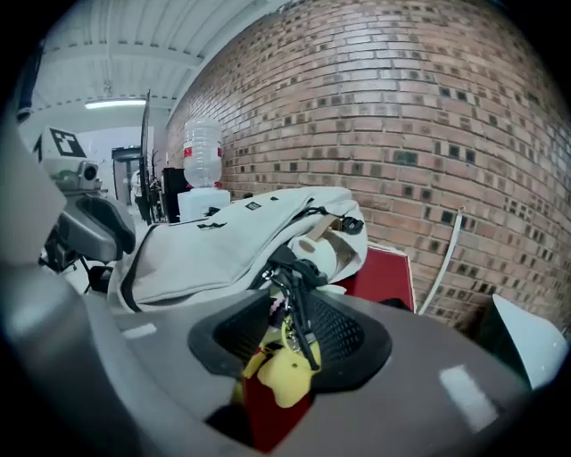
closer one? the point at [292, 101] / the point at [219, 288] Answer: point at [219, 288]
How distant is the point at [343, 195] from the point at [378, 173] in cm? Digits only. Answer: 32.7
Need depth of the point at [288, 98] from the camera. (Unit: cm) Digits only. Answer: 54.5
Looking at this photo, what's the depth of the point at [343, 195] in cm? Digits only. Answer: 25.3
